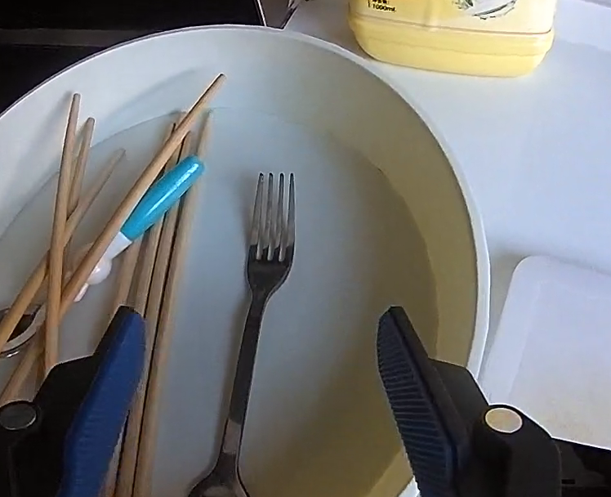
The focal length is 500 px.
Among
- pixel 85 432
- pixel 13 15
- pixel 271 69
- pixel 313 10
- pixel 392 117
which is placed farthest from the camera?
pixel 13 15

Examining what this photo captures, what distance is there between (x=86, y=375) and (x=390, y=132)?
0.183m

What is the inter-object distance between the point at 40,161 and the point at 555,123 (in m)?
0.328

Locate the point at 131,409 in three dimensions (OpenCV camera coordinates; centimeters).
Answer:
(-7.7, 7.4, 21.0)

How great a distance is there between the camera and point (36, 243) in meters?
0.271

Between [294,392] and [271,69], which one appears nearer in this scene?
[294,392]

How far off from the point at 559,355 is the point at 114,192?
0.253 metres

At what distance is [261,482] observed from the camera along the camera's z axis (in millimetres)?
195

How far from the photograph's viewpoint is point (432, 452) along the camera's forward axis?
0.079 meters

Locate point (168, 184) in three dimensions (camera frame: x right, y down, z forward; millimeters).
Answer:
(-69, -32, 245)

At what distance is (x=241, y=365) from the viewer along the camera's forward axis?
0.722 ft

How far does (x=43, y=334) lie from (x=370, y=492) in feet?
0.555

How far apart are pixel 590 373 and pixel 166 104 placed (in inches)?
11.05

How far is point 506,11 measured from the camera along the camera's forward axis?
0.255 m

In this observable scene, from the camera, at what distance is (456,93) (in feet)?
1.014

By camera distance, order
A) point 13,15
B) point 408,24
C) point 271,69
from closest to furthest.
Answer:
point 271,69, point 408,24, point 13,15

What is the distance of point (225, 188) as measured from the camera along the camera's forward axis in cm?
26.9

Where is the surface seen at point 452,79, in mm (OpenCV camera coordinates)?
(101, -111, 315)

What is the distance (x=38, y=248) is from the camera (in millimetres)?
268

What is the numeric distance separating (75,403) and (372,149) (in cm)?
20.7

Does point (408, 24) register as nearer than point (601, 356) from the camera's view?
No

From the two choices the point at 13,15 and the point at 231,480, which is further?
the point at 13,15

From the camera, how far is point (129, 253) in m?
0.249
